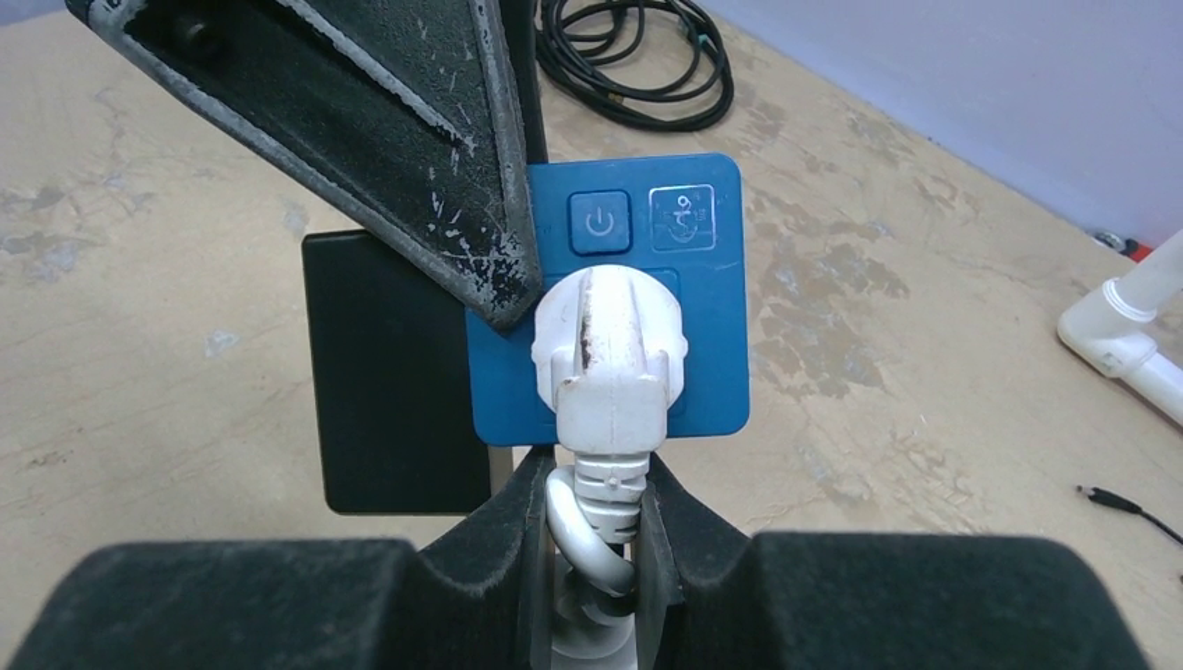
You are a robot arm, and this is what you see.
<question>Taking the camera as the origin, where is the blue cube socket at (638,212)? Express it as x, y, z in inches along x right, y down, z forward.</question>
<answer>(0.3, -1.0, 4.9)</answer>
<question>Output the position of the power button relative to the camera: x, y, z in inches, axes x right, y down, z forward.</question>
<answer>(0.0, -0.9, 4.8)</answer>
